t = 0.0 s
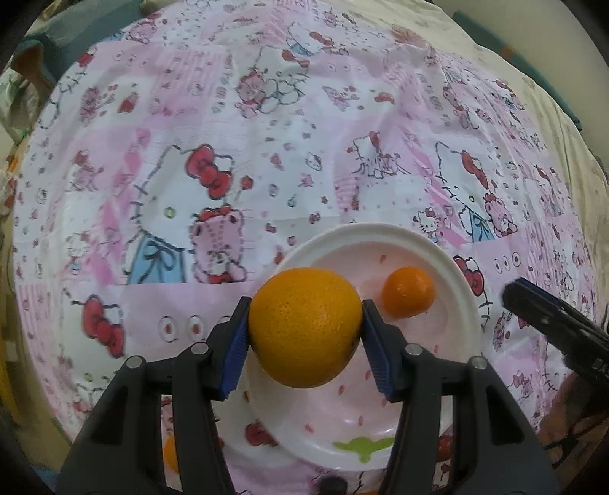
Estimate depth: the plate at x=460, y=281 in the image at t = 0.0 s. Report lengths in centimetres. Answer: Its depth is about 17.5 cm.
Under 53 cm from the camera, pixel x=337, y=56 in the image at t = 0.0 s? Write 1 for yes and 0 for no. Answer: 1
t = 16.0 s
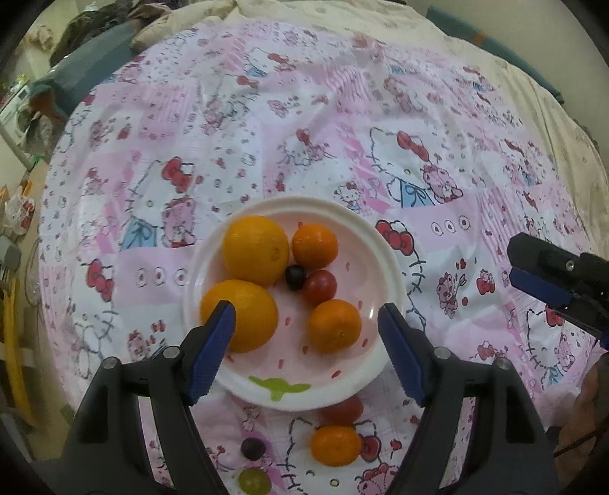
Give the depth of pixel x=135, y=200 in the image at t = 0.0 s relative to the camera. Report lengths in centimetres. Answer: About 15.9 cm from the camera.
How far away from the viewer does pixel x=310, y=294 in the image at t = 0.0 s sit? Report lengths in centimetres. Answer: It's about 9.5 cm away.
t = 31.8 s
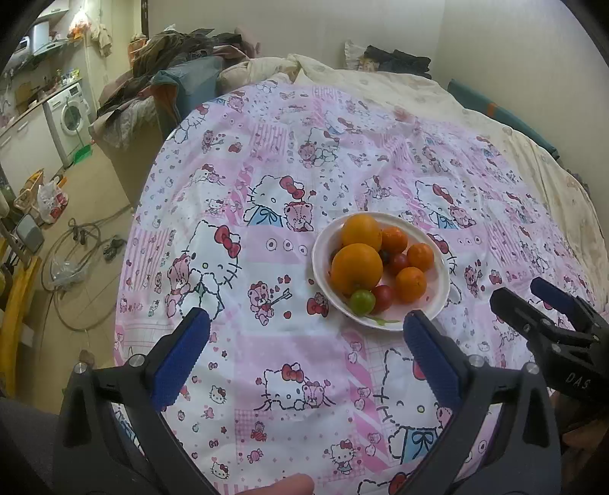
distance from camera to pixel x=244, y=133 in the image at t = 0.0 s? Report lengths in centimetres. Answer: Somewhere near 20.7 cm.
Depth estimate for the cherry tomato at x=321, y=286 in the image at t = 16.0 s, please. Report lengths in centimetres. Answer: Its depth is about 19.9 cm.
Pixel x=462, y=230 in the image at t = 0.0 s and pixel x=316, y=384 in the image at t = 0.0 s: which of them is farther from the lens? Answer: The more distant is pixel x=462, y=230 in the image at t = 0.0 s.
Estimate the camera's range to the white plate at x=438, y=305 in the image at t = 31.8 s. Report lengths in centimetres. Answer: 26.0 cm.
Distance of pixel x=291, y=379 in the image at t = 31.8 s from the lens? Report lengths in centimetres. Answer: Maybe 21.1 cm.
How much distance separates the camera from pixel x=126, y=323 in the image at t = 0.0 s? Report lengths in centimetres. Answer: It's 12.7 cm away.
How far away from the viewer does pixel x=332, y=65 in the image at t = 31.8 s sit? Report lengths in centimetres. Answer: 126.2 cm.
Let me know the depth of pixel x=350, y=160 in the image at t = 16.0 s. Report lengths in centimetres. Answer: Looks like 27.9 cm.
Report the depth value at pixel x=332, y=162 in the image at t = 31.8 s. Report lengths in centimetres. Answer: It's about 44.8 cm away.
